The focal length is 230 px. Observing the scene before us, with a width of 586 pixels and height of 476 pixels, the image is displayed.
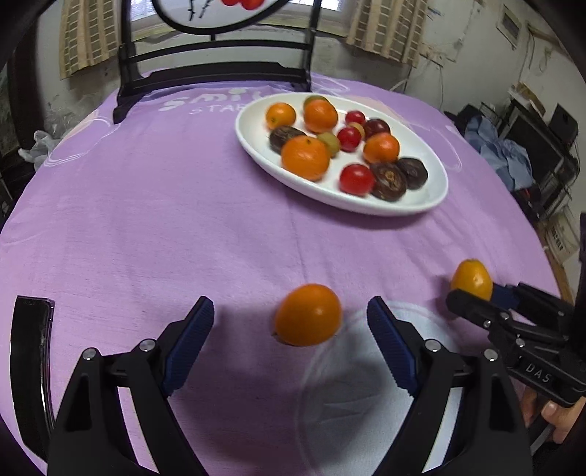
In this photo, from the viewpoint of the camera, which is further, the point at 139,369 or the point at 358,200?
the point at 358,200

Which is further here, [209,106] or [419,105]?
[419,105]

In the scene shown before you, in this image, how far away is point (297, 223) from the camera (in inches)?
7.03

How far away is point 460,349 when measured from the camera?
130mm

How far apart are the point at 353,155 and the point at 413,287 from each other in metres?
0.166

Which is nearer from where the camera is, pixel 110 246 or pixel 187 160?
pixel 110 246

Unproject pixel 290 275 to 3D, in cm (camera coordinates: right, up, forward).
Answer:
(0.1, -2.3, 15.3)

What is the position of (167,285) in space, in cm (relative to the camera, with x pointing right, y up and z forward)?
(-8.2, -3.0, 13.4)

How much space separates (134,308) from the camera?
120 millimetres

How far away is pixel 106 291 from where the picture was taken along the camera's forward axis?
120mm

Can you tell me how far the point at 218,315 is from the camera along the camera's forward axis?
0.130 metres

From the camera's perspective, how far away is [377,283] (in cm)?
15.8

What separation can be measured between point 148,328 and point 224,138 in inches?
8.31

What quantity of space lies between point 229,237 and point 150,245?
6.3 cm

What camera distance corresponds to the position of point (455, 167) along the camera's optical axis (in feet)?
0.942

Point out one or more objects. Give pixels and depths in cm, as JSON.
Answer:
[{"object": "purple tablecloth", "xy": [164, 219], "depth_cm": 16.2}, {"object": "glossy white oval plate", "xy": [436, 197], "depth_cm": 18.5}, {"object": "rounder orange fruit", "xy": [307, 315], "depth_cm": 11.3}]

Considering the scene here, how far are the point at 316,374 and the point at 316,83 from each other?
513 millimetres

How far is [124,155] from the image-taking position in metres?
0.202
